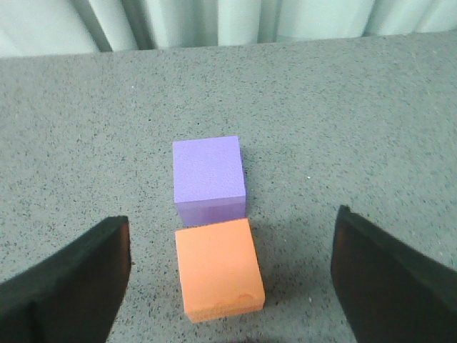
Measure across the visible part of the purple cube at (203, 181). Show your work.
Actual size ≈ 5.9 cm
Edges: (174, 184), (243, 177)
Size in the image = √((243 - 174)² + (184 - 177)²) = 69 px
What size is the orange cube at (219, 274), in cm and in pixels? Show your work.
Actual size ≈ 7.3 cm
Edges: (210, 224), (227, 315)
Size in the image = √((227 - 210)² + (315 - 224)²) = 93 px
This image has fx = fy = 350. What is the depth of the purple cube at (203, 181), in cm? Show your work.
Distance from the camera = focal length · actual size / size in the image = 350 · 5.9 / 69 = 29.9 cm
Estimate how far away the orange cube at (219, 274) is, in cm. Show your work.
Distance from the camera = focal length · actual size / size in the image = 350 · 7.3 / 93 = 27.5 cm
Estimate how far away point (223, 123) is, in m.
0.40
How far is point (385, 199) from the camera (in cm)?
34.7
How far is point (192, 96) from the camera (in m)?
0.42
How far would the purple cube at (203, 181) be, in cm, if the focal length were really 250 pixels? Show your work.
Distance from the camera = focal length · actual size / size in the image = 250 · 5.9 / 69 = 21.4 cm
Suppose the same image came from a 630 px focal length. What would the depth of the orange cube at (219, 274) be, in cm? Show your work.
Distance from the camera = focal length · actual size / size in the image = 630 · 7.3 / 93 = 49.5 cm
